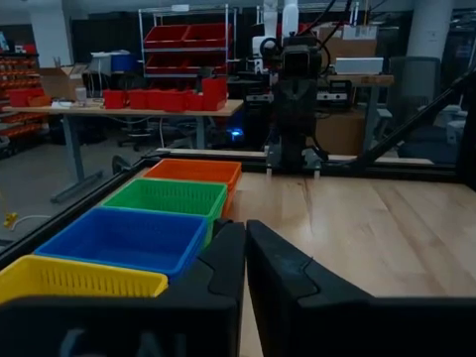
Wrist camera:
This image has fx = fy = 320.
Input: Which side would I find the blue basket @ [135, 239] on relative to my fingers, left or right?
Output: left
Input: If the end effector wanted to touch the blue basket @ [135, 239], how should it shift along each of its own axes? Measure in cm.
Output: 13 centimeters to the left, 17 centimeters down, 29 centimeters forward
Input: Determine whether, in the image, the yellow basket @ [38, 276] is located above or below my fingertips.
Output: below
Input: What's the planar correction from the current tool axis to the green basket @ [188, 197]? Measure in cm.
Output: 6 centimeters to the left, 15 centimeters down
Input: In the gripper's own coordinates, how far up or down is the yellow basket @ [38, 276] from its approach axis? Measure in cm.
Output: 14 centimeters down
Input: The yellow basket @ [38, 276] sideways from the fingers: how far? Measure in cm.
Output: 19 centimeters to the left
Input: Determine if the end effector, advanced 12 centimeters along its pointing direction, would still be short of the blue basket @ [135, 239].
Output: yes
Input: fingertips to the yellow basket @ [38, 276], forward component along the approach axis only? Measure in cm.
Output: 17 centimeters
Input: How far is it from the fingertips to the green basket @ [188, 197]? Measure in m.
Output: 0.42 meters
